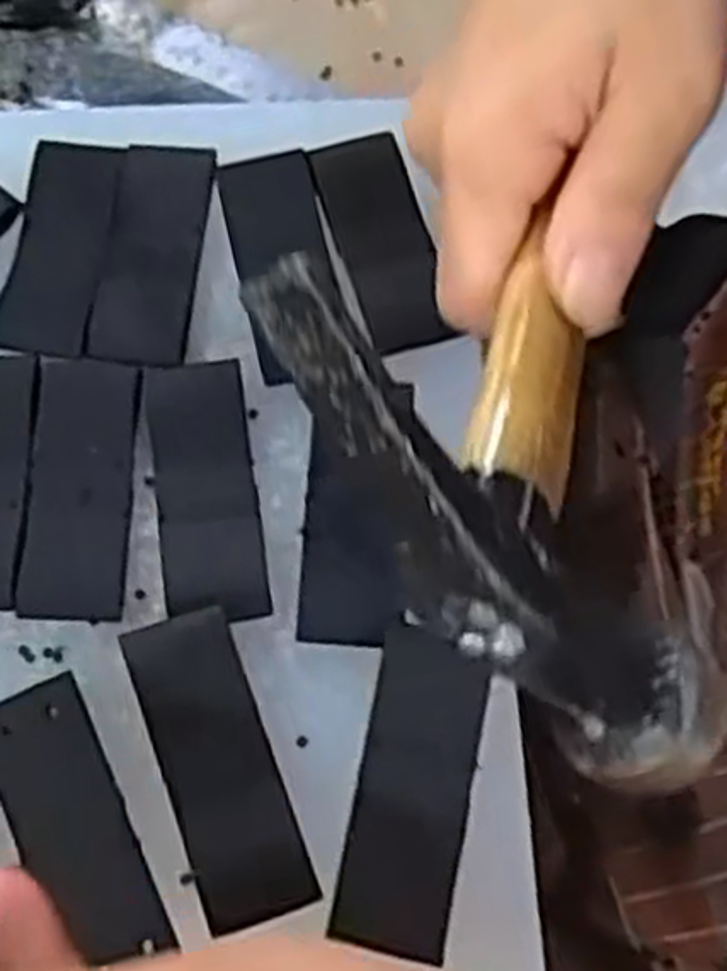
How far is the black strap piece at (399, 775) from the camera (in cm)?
26.5
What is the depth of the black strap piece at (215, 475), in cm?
29.9
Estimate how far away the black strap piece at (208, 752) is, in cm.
26.9
